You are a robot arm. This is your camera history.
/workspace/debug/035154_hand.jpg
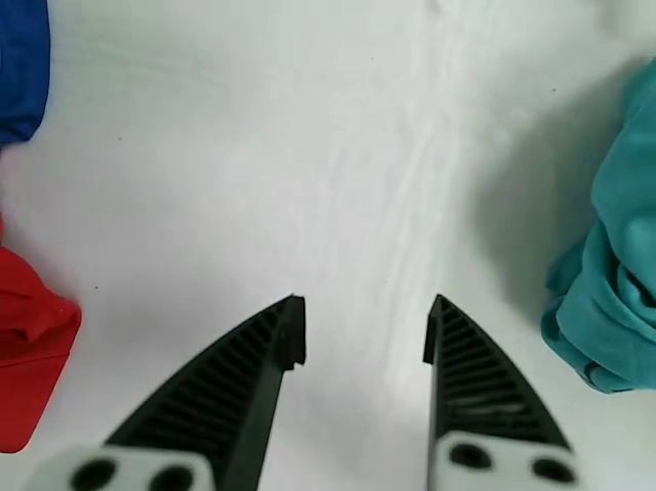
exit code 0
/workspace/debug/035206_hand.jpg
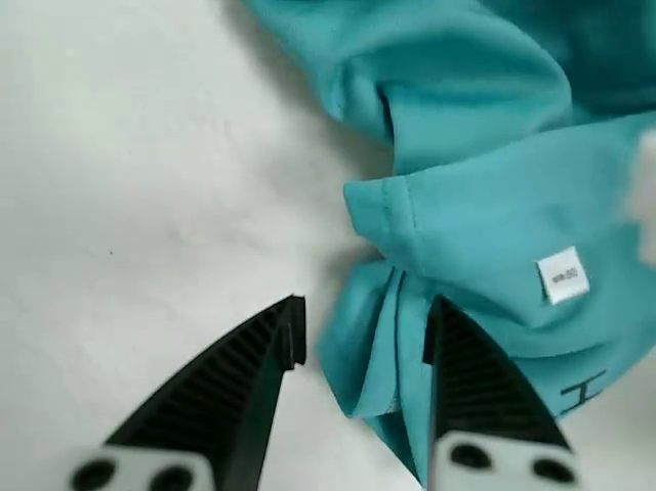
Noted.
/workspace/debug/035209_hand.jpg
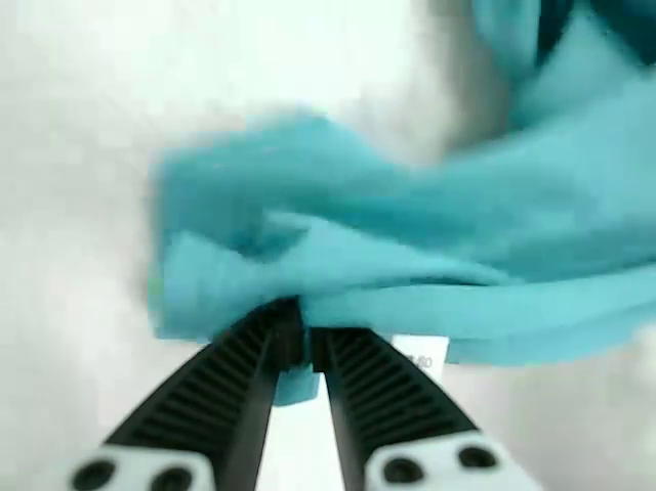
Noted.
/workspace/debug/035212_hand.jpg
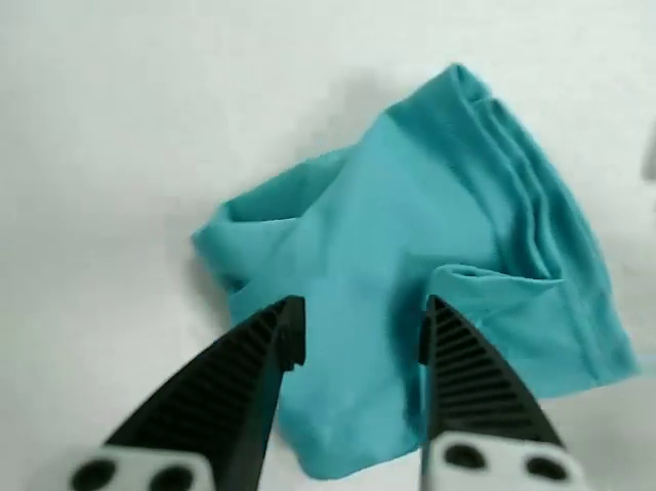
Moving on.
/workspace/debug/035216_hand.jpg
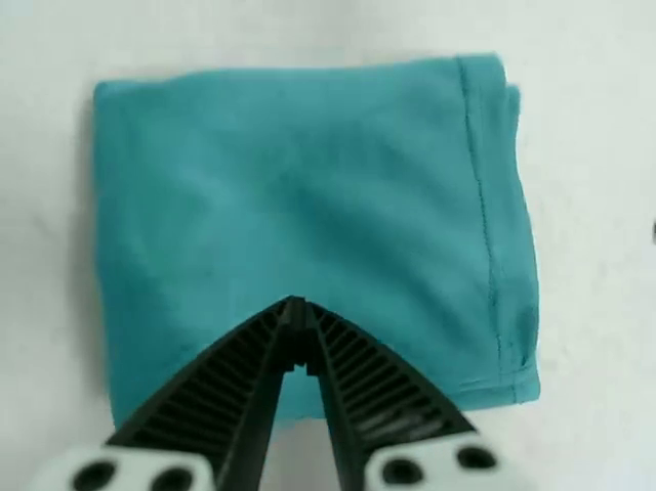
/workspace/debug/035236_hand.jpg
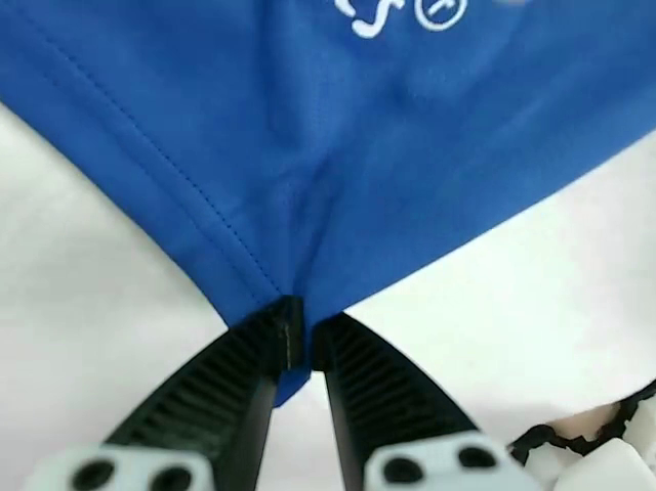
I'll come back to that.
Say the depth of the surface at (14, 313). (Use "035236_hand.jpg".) ~0.153 metres
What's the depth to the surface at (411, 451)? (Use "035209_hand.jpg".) ~0.076 metres
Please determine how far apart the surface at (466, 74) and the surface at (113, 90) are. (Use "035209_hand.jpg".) ~0.119 metres
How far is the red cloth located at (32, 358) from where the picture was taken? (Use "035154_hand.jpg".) ~0.237 metres
